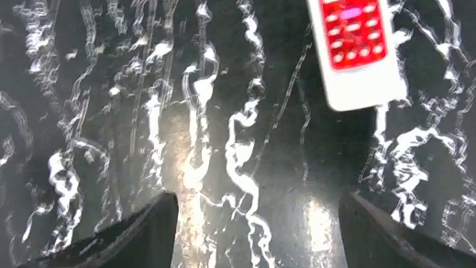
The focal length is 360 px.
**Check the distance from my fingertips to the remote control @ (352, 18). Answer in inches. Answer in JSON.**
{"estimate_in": 6.9}

